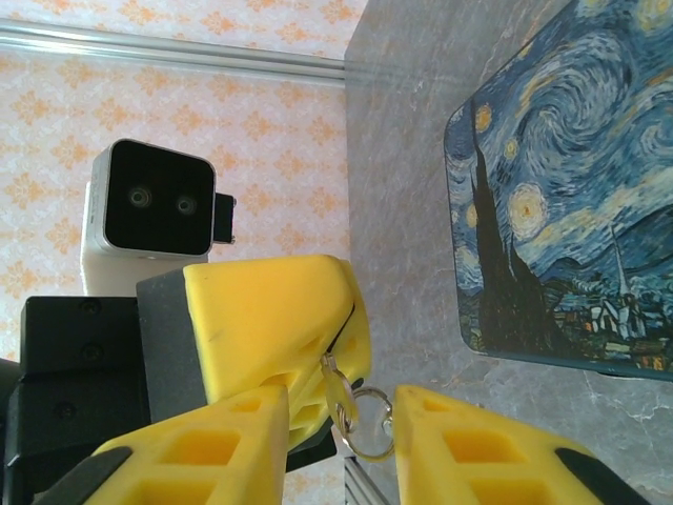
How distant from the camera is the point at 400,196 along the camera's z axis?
48.9 cm

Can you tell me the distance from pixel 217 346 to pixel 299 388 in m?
0.023

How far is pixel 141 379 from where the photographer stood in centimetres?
12.8

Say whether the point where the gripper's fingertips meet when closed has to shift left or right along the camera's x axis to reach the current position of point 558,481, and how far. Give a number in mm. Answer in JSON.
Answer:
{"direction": "right", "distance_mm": 30}

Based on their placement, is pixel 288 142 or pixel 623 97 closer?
pixel 623 97

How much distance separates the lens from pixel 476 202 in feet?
0.662

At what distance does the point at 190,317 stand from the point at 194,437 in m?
0.031

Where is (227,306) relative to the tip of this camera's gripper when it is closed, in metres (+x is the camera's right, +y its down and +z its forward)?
(-0.026, -0.022, 0.000)

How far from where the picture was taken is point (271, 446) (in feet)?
0.240

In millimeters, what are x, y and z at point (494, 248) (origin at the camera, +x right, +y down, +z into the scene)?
(71, 0, 189)

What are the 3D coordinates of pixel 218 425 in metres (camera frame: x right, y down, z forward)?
(-0.021, 0.031, 0.072)

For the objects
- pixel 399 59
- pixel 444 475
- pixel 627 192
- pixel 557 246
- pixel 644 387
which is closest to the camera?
pixel 444 475

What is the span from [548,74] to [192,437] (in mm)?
167

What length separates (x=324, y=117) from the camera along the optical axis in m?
0.802

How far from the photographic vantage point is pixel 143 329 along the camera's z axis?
0.381 feet

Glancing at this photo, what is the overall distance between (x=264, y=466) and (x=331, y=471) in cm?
74.3

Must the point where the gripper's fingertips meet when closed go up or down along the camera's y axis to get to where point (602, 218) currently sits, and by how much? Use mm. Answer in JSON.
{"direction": "up", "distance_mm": 45}

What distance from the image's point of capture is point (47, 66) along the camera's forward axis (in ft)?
2.260

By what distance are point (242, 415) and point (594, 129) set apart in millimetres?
138

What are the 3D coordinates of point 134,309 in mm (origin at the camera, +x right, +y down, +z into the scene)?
(-69, 20, 136)

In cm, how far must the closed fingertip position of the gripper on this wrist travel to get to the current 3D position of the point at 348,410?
0.3

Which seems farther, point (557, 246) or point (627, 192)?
point (557, 246)

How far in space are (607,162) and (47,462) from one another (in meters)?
0.187

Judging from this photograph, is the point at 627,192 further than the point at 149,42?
No

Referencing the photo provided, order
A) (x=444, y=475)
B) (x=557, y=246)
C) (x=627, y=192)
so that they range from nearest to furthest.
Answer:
(x=444, y=475) → (x=627, y=192) → (x=557, y=246)

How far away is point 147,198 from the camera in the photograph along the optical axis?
155mm

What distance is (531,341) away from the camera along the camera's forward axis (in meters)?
0.164
